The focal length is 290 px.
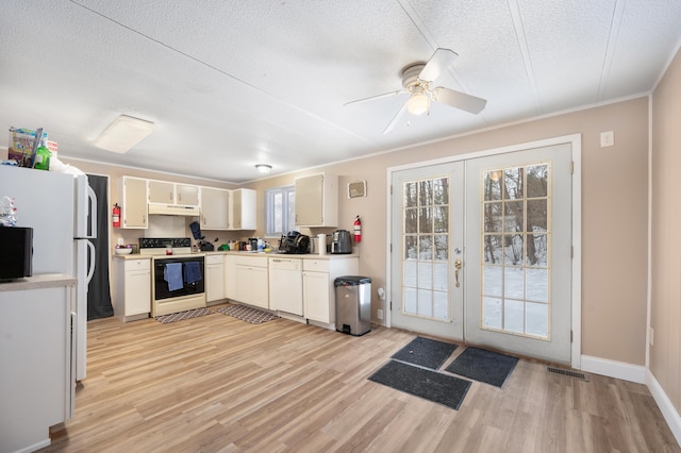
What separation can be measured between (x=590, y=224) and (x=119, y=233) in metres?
5.99

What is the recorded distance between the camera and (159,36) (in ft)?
5.60

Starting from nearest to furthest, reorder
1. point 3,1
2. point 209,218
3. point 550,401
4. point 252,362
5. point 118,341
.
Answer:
point 3,1, point 550,401, point 252,362, point 118,341, point 209,218

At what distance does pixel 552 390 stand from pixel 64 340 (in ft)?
10.9

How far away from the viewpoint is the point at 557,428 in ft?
6.07

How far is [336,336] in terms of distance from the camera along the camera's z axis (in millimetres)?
3543

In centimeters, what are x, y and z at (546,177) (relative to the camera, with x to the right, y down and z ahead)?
(196, -47, 280)

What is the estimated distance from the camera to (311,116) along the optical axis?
284 cm

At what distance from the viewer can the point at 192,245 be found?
17.8ft

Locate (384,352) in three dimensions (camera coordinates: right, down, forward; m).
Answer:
(0.46, 1.31, 3.06)

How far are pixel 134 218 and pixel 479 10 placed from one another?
5.02m

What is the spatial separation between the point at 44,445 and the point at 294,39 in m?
2.70

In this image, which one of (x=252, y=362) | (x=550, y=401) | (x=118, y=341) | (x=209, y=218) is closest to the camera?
(x=550, y=401)

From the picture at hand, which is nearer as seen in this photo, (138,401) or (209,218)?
(138,401)

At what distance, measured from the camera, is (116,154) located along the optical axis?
13.4 feet

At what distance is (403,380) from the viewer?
2473 mm

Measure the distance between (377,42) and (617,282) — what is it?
272 cm

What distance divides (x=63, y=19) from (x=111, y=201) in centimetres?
368

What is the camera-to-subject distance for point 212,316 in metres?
4.45

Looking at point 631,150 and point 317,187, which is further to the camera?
point 317,187

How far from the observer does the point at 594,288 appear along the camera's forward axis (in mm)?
2570

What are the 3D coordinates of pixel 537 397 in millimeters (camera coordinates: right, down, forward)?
(1472, 1274, 2197)

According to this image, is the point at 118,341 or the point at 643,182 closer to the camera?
the point at 643,182
